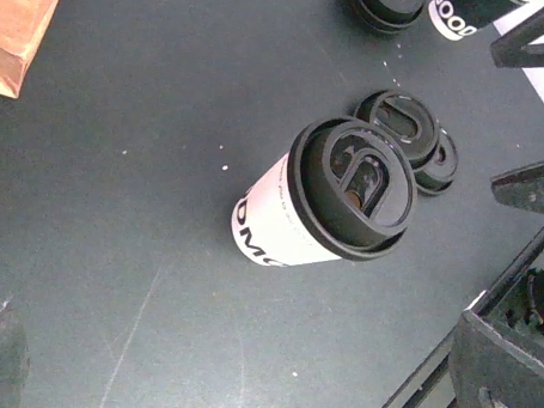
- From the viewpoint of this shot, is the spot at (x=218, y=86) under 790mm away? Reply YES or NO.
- YES
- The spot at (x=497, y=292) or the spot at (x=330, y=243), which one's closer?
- Out of the spot at (x=330, y=243) and the spot at (x=497, y=292), closest to the camera is the spot at (x=330, y=243).
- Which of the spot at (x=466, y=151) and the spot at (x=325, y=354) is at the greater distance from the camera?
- When the spot at (x=466, y=151) and the spot at (x=325, y=354) are compared by camera distance, the farther is the spot at (x=466, y=151).
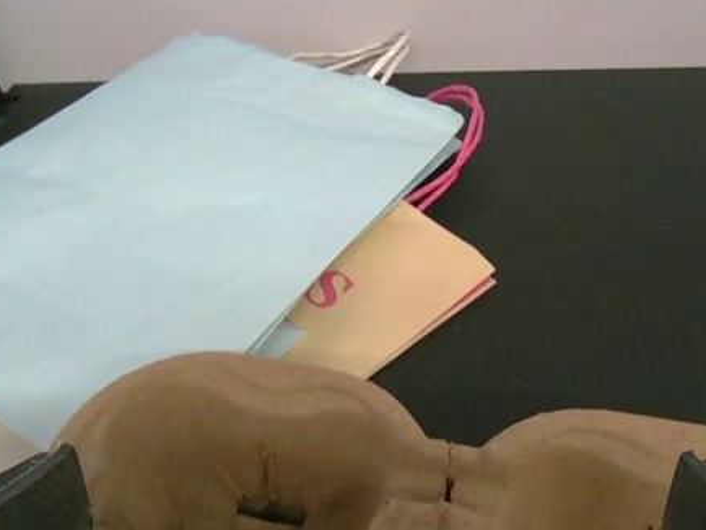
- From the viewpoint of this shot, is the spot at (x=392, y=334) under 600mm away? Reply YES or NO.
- YES
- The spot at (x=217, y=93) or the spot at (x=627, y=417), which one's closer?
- Out of the spot at (x=627, y=417) and the spot at (x=217, y=93), closest to the camera is the spot at (x=627, y=417).
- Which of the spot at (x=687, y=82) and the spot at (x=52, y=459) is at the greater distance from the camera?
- When the spot at (x=687, y=82) and the spot at (x=52, y=459) are compared by camera distance, the farther is the spot at (x=687, y=82).
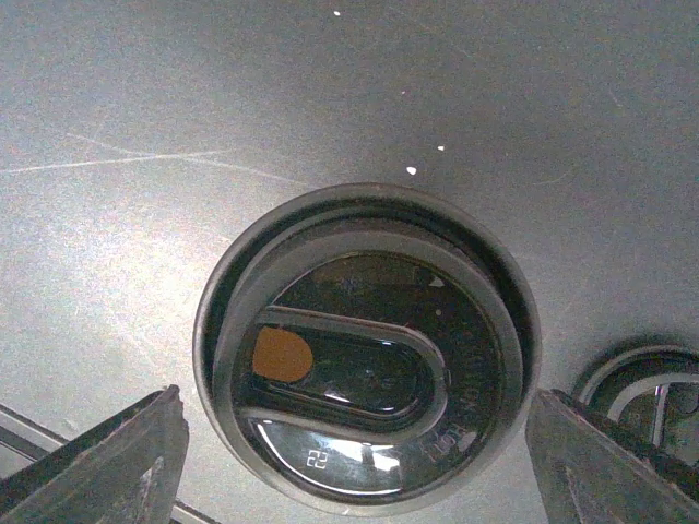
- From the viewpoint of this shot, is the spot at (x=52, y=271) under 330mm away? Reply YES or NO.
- YES
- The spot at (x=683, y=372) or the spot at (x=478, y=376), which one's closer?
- Out of the spot at (x=478, y=376) and the spot at (x=683, y=372), closest to the camera is the spot at (x=478, y=376).
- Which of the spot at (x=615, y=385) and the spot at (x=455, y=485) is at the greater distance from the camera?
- When the spot at (x=615, y=385) and the spot at (x=455, y=485) are compared by camera distance, the farther is the spot at (x=615, y=385).
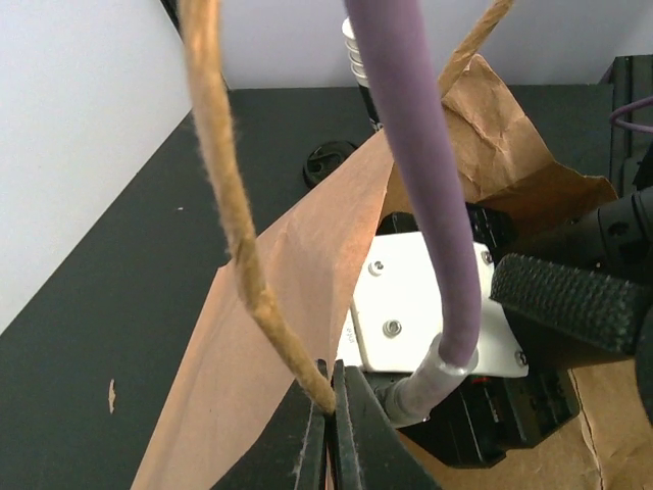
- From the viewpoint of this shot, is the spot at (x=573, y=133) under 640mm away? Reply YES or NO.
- YES
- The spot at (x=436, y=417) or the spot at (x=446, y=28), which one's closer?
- Out of the spot at (x=446, y=28) and the spot at (x=436, y=417), closest to the camera is the spot at (x=436, y=417).
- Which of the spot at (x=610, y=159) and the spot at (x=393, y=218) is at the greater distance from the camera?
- When the spot at (x=610, y=159) and the spot at (x=393, y=218) are compared by camera distance, the farther is the spot at (x=610, y=159).
